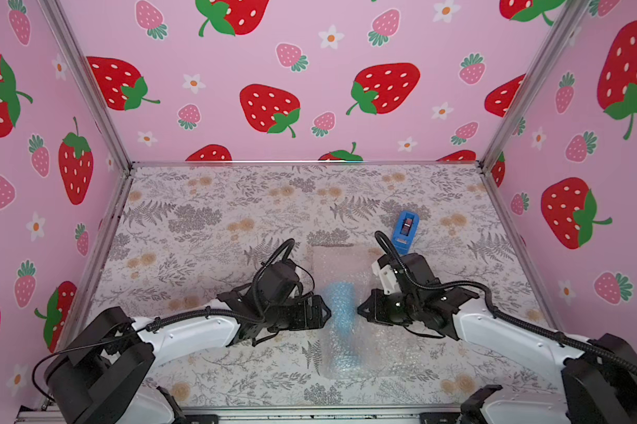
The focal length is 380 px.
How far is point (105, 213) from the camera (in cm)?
116.1
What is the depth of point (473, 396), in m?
0.695
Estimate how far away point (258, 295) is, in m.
0.680
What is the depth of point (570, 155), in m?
0.908
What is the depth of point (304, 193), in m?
1.166
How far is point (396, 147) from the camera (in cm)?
123.1
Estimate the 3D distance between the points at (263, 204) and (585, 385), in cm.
84.7
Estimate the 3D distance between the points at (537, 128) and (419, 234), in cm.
42.4
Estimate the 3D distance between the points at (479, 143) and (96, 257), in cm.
121.8
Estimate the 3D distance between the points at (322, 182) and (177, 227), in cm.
45.8
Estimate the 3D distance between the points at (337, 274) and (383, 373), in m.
0.234
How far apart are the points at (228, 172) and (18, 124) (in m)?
0.575
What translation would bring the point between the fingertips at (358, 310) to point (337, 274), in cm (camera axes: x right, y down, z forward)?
-4.6, -7.9, 2.6
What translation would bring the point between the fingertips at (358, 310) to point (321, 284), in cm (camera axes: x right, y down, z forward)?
-8.3, -5.6, 2.0
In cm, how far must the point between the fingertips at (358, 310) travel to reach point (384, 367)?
13.0
